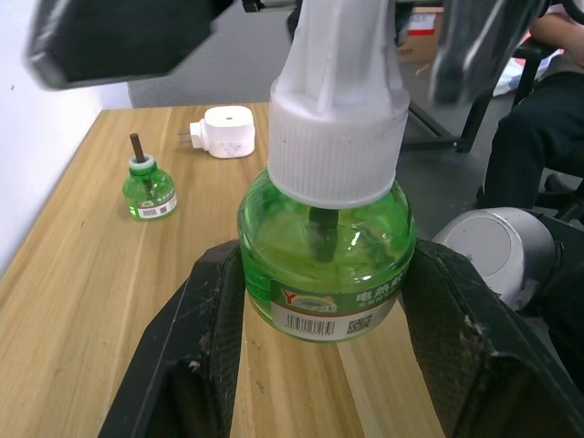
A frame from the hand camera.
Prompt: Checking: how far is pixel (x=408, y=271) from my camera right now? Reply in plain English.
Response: Relative to the camera, pixel (x=408, y=271) sits at a depth of 8.5 centimetres.

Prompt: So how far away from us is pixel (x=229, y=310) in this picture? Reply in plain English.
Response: Pixel (x=229, y=310) is at a depth of 7.3 centimetres.

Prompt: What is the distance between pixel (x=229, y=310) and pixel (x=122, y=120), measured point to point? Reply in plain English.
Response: The distance separating pixel (x=229, y=310) and pixel (x=122, y=120) is roughly 47.7 centimetres.

